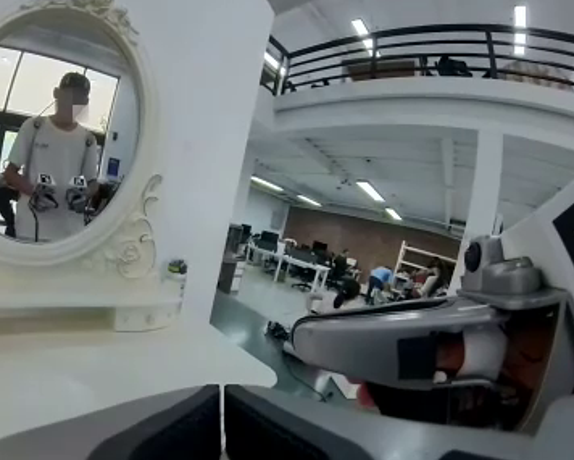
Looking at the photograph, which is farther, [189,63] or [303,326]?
[189,63]

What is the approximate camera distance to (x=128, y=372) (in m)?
0.343

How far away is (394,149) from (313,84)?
4.529 ft

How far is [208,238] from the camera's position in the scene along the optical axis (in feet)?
2.645

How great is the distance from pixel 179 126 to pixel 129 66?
21.5 centimetres

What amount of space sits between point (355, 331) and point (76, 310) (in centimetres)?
64.1

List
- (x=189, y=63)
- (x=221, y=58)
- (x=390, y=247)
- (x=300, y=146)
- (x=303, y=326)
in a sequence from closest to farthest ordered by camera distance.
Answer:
(x=303, y=326) < (x=189, y=63) < (x=221, y=58) < (x=300, y=146) < (x=390, y=247)

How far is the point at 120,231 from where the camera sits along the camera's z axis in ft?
1.729

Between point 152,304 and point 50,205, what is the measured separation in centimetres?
35.1

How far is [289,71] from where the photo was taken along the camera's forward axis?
334.2 cm

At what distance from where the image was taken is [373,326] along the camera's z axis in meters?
0.103

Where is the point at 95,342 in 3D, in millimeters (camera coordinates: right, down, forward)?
(-405, 240, 382)

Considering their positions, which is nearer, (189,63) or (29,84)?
(29,84)

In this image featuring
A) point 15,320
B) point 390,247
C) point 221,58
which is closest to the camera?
point 15,320

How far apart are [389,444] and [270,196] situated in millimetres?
4846

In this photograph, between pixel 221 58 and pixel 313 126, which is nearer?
pixel 221 58

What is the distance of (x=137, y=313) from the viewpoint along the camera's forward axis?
1.587 ft

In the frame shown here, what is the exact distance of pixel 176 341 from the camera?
0.519m

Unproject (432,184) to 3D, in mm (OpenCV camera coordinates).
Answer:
(2489, -803, 4129)

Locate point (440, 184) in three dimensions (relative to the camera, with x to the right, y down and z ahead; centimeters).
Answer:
(257.0, -79.0, 400.9)

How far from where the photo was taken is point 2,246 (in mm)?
299

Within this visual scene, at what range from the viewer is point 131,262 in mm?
557

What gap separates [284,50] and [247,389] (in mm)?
4051
